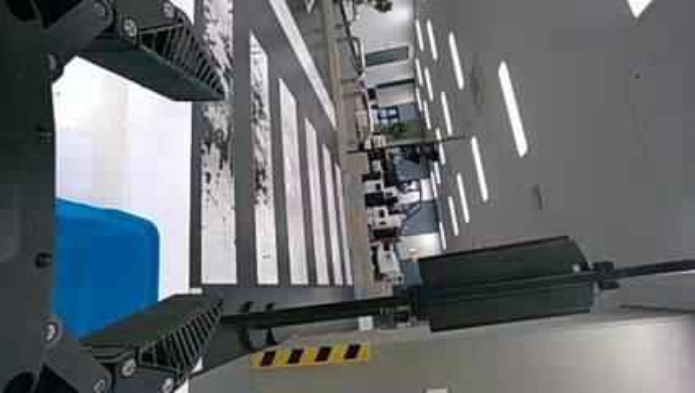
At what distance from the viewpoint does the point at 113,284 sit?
41.7cm

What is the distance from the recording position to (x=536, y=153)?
3.83 meters

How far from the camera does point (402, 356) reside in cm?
211.9

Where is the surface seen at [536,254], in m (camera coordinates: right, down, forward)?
(0.808, 0.261, 1.551)

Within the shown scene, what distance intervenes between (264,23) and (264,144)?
1466 millimetres

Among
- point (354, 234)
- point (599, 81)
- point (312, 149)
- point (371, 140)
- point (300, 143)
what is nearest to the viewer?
point (599, 81)

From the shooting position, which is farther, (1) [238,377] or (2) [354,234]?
(2) [354,234]

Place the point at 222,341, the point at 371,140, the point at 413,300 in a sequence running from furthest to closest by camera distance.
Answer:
the point at 371,140 > the point at 222,341 > the point at 413,300

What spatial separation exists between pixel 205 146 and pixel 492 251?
5.646 ft

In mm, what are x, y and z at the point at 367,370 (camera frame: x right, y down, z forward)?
(94, 1064, 2140)

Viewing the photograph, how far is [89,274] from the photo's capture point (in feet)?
1.37

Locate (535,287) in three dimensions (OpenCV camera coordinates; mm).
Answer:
(757, 383, 1466)

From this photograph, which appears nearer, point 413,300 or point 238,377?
point 413,300

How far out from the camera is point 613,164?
256.1cm

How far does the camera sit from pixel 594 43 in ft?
8.62

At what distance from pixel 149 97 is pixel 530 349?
2.19 meters

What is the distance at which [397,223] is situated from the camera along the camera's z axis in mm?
8360

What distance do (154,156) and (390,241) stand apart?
802.5 cm

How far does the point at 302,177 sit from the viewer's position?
164.44 inches

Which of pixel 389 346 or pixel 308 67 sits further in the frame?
pixel 308 67

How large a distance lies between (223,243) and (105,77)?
1.81 metres

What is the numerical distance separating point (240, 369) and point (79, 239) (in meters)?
2.02

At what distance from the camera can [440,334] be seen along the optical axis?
218.8 cm
